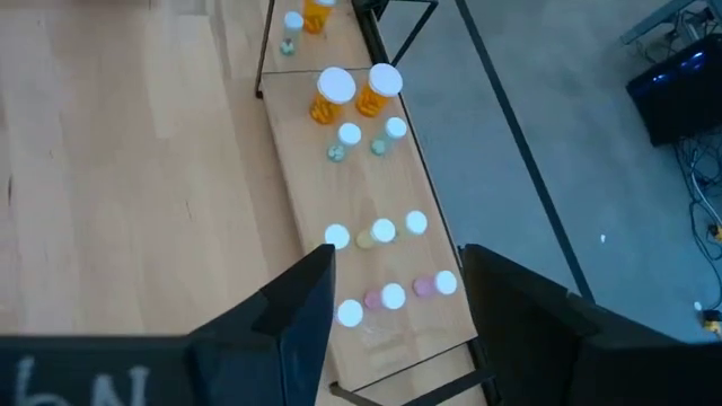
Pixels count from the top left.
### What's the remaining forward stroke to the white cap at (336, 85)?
Roughly 35.5 cm.

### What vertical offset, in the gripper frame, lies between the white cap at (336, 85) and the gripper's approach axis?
3.0 cm up in the wrist view.

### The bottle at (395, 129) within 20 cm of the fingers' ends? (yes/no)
No.

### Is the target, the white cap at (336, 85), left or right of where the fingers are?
My answer: left.

